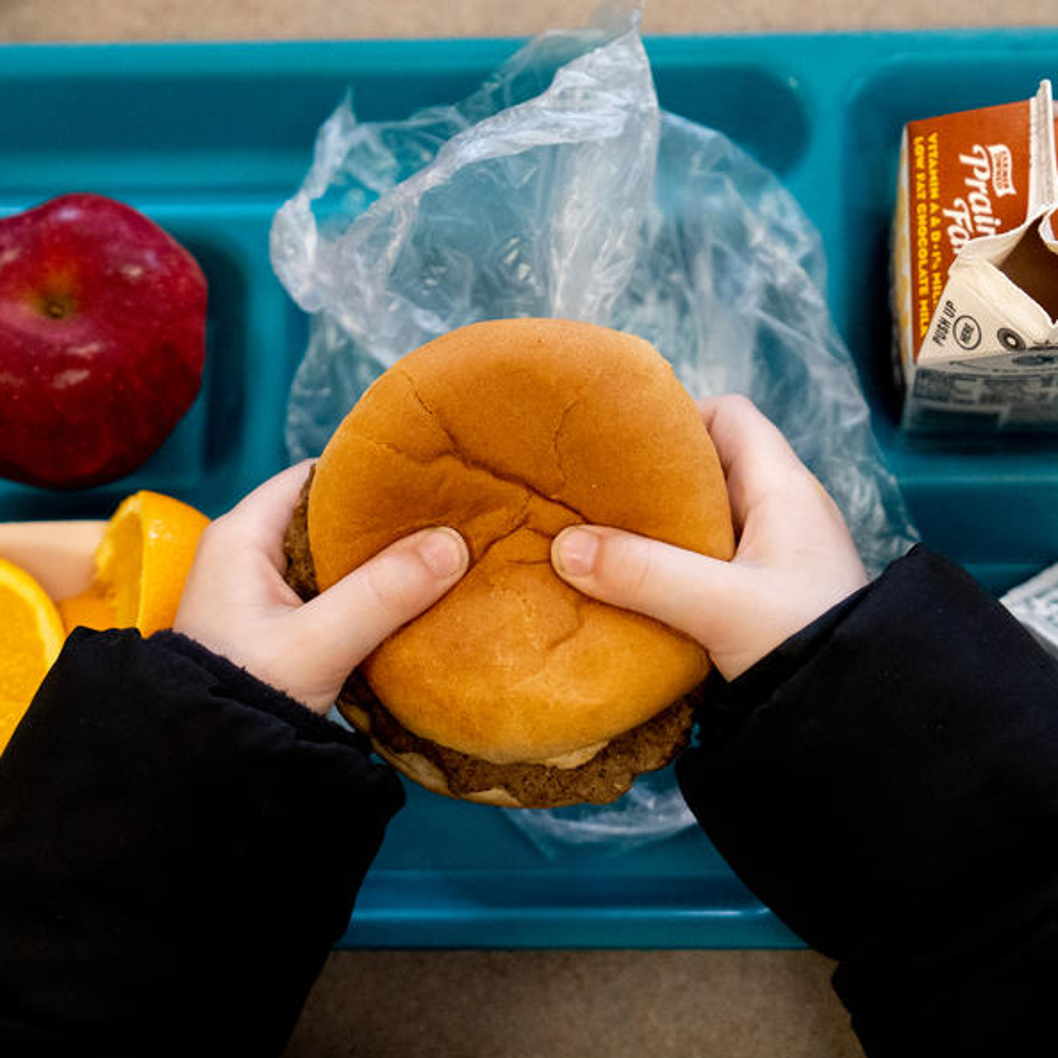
**What's the distance to the crinkled plastic bag seen at (578, 254) from the camera position? Use a full sentence.**
The crinkled plastic bag seen at (578, 254) sits 48.9 cm from the camera.

**Depth to the chocolate milk carton seen at (1024, 266), please. Use a full sentence.**
Relative to the camera, the chocolate milk carton seen at (1024, 266) sits at a depth of 44.8 cm.

**From the camera's point of view, is the point at (257, 748) or the red apple farther away? Use a full sentence.**
Comparing the red apple with the point at (257, 748), the object at greater depth is the red apple.

**Depth to the point at (784, 293), please. Use a full sentence.**
The distance from the camera to the point at (784, 293) is 50.4 cm.

**What's the distance to the point at (40, 570) from the camera position? Use a full sentence.**
Along the camera's viewing axis, the point at (40, 570) is 49.0 cm out.

**I need to know: is the point at (1016, 518) over 80 cm from the camera? (yes/no)**
no

